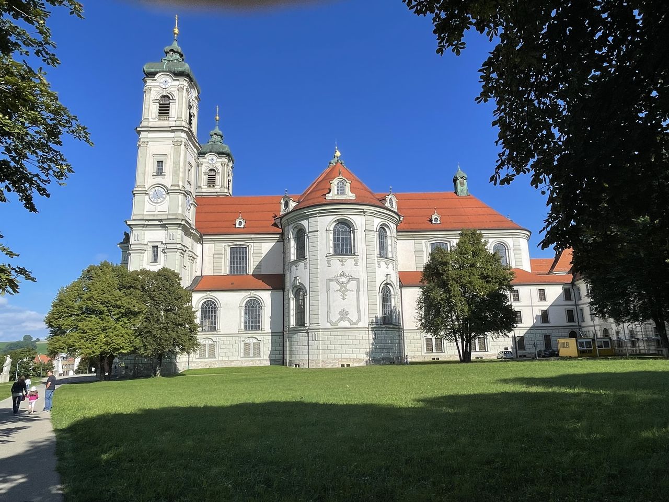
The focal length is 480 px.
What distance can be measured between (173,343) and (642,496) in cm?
3423

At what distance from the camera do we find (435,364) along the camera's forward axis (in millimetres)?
33625

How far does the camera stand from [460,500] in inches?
215

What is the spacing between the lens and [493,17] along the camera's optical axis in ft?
20.8

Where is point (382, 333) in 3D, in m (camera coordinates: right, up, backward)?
(3.82, -6.51, -37.75)

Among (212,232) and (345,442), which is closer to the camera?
(345,442)

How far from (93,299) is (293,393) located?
23369 mm

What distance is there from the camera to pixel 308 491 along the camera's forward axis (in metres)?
5.95

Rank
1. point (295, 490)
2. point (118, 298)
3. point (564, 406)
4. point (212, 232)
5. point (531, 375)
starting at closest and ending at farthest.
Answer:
point (295, 490) < point (564, 406) < point (531, 375) < point (118, 298) < point (212, 232)

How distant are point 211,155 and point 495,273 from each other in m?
49.0

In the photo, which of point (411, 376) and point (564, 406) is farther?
point (411, 376)

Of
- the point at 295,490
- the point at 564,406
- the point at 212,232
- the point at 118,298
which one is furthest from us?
the point at 212,232

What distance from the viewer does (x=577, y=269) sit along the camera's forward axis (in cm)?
734

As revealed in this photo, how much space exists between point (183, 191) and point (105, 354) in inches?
703

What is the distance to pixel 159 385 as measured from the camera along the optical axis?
25.6 m

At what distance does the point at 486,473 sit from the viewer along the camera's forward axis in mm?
6301

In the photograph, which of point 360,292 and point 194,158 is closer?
point 360,292

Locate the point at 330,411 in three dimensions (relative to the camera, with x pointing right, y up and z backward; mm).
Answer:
(-97, -3978, -11812)

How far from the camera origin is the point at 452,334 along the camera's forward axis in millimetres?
35938

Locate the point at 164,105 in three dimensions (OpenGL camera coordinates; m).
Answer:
(-17.37, 14.80, -48.72)

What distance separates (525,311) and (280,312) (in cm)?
2503

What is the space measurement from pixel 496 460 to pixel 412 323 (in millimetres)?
39711

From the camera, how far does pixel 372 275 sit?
3875 centimetres
